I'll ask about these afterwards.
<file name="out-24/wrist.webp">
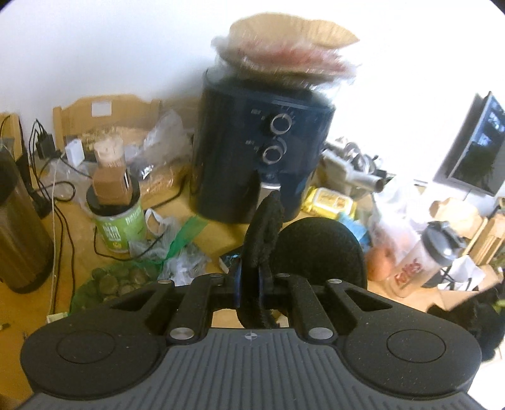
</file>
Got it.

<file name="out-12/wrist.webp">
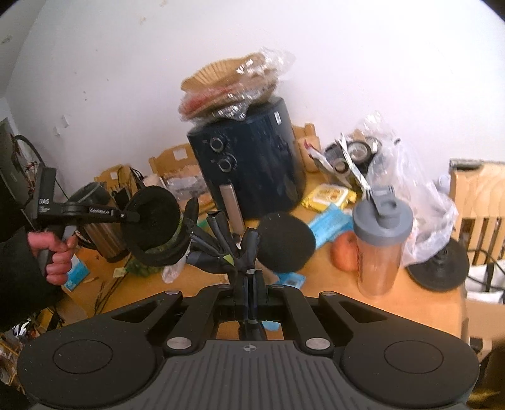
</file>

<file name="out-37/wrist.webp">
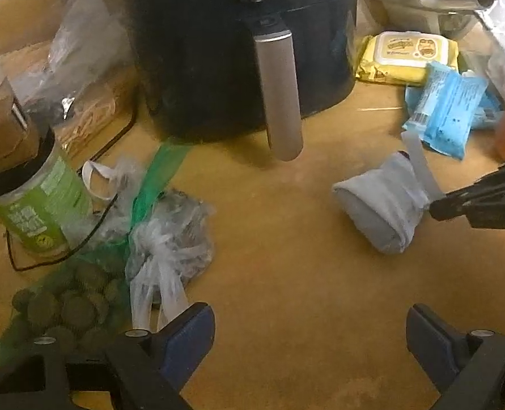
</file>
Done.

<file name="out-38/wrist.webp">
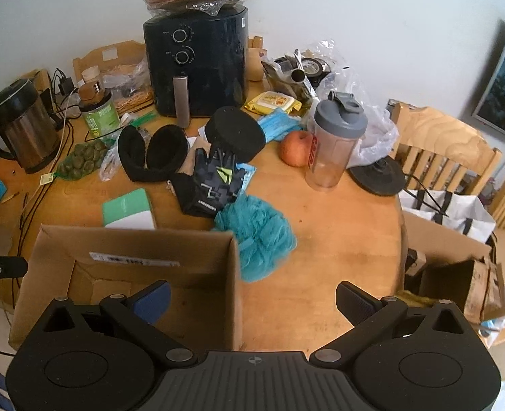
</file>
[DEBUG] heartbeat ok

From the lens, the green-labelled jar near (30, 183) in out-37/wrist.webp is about 330 millimetres away.
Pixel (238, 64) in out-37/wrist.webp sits 378 millimetres from the camera.
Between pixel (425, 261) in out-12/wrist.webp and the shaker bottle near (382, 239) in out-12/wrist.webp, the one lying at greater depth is pixel (425, 261) in out-12/wrist.webp.
